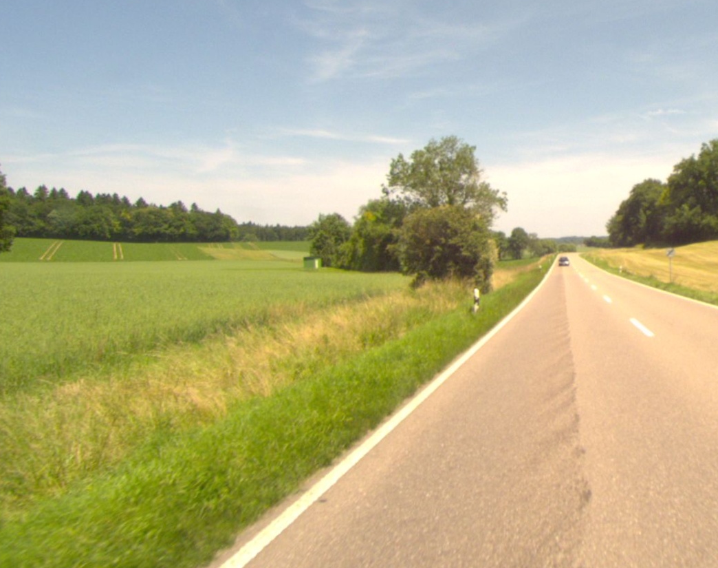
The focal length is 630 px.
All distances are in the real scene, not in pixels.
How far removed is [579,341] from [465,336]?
8.55 ft

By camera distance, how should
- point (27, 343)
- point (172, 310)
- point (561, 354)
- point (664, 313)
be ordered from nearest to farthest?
point (561, 354) < point (27, 343) < point (664, 313) < point (172, 310)

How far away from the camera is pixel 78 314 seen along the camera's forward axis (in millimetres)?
20229

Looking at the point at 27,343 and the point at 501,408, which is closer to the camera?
the point at 501,408

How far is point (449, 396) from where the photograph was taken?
842cm

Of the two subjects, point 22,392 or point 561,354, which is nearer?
point 561,354

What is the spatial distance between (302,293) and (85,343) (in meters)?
14.1

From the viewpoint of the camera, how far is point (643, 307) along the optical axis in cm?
2102

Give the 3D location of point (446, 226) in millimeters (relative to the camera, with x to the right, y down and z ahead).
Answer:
(4987, -3098, 34424)

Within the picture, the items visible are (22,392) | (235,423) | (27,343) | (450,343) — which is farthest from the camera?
(27,343)

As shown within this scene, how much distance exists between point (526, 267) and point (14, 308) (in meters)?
57.3

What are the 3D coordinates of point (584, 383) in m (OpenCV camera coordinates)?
(3.15, 1.40, 8.30)

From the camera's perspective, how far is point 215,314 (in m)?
22.6

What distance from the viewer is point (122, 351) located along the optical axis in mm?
17684

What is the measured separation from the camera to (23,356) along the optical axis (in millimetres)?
15556

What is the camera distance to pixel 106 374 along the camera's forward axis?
1600 centimetres

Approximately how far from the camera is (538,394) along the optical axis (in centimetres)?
792

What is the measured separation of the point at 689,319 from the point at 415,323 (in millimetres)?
9137

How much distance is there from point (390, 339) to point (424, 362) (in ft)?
24.7

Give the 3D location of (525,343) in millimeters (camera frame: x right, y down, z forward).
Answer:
(3655, 1296, 13296)

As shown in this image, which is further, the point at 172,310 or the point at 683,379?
the point at 172,310

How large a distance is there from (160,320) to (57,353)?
5.14 metres

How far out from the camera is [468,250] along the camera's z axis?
3419cm
